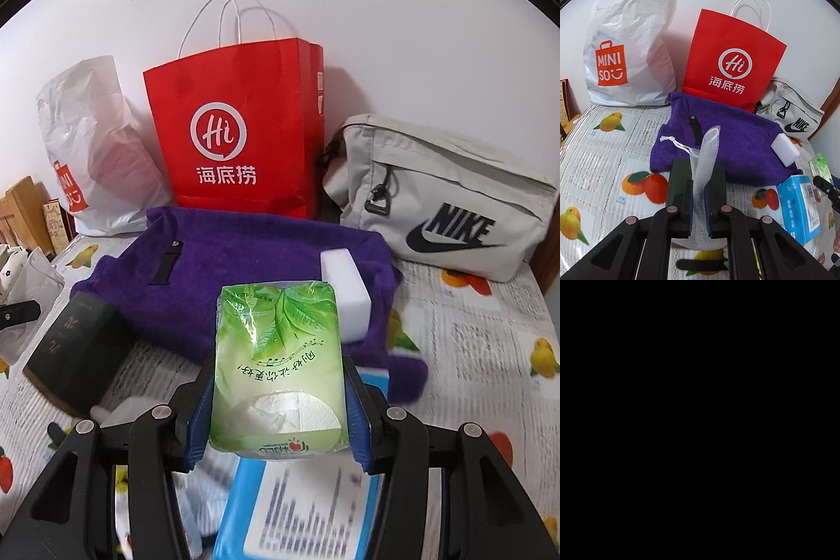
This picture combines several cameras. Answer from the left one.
<question>Quick sanity check: the purple towel @ (239,267) more than 0.1 metres out from the camera? Write 1 for yes and 0 for no.</question>
<answer>1</answer>
<question>Say which is more distant from the camera: the point at (404,427) or the point at (133,119).</question>
<answer>The point at (133,119).</answer>
<question>Which has the larger depth value, the point at (317,494) or the point at (122,114)?</question>
<answer>The point at (122,114).</answer>
<question>Give me the depth of the point at (200,282). (in metres)</question>
<answer>About 0.321 metres.</answer>
<question>Quick check: how far is the point at (200,282) from the purple towel @ (239,267)? (in metres)</question>
<answer>About 0.054 metres.</answer>
<question>the depth at the point at (169,227)? (in metres)</question>
<answer>About 0.389 metres.</answer>
<question>From the camera, how far is the point at (237,143)? (in metres)</question>
<answer>About 0.311 metres.</answer>
